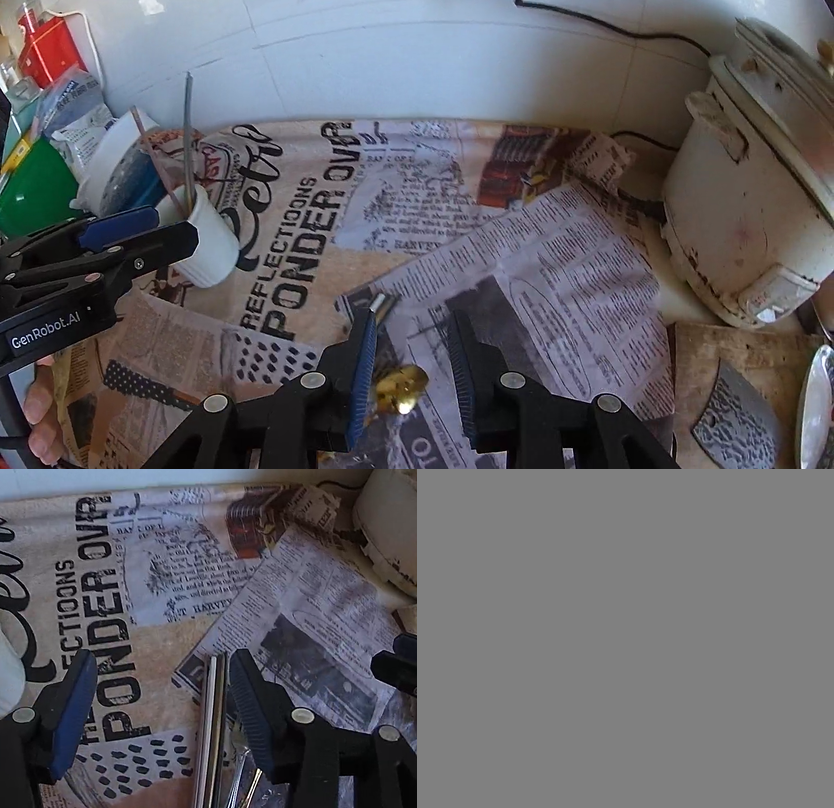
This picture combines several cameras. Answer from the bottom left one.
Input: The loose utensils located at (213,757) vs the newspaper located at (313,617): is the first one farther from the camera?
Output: no
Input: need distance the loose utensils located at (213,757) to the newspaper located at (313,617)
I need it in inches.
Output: roughly 8.3 inches
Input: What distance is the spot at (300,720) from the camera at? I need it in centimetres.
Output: I'd say 8.3 centimetres.
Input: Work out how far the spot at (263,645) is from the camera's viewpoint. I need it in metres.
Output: Estimated at 0.338 metres.
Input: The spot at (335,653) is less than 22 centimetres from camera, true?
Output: no
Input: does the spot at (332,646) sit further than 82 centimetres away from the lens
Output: no
